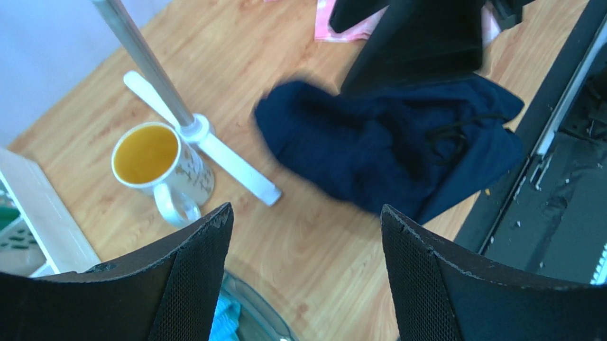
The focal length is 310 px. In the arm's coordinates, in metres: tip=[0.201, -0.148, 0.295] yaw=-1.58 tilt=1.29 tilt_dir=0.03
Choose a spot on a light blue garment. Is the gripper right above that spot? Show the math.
Light blue garment: at (224, 327)
Spot straight below the gripper: (332, 274)
Offset right in the picture ≈ -0.122 m
Offset up in the picture ≈ -0.064 m
Picture right, in the arm's axes = (cos(yaw), sin(yaw)) = (cos(-1.58), sin(-1.58)) = (-0.009, -1.000)
Picture up, in the arm's axes = (-sin(yaw), cos(yaw)) = (1.000, -0.009)
Move = offset right × picture right + offset up × picture up = -0.122 × (-0.009, -1.000) + (-0.064) × (1.000, -0.009) = (-0.063, 0.123) m
Target = tip + move = (0.201, -0.148) + (-0.063, 0.123) = (0.138, -0.025) m
Length of the move = √((-0.063)² + 0.123²) = 0.138 m
Lined up (within 0.02 m)? 0.138 ≥ 0.02, so no
